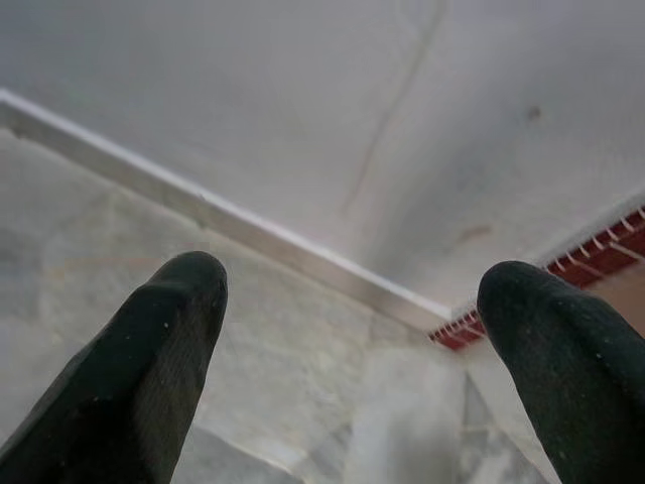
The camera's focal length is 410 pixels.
How much farther from the viewer is pixel (x=387, y=442) than pixel (x=437, y=150)? Use centimetres. Roughly is fine. Reply in plain English.
I'd say 21 centimetres.
Would you say pixel (x=282, y=384) lies more than 100 centimetres from where the camera is? Answer yes or no.
no
How far is pixel (x=470, y=227) from me, looking through this camera? Use centimetres. Roughly is fine. Reply in plain English.
I'd estimate 59 centimetres.
If I'm looking through this camera, how far away is pixel (x=435, y=91)? Use centimetres. Roughly is fine. Reply in plain English.
About 45 centimetres from the camera.
I need to know which is nearer the camera, pixel (x=620, y=253) or pixel (x=522, y=271). Reply in plain English.
I'd say pixel (x=522, y=271).
What is the true 3D distance from pixel (x=470, y=227) to pixel (x=620, y=253)? Use centimetres. Roughly is fine. Reply in plain English.
The distance is about 18 centimetres.
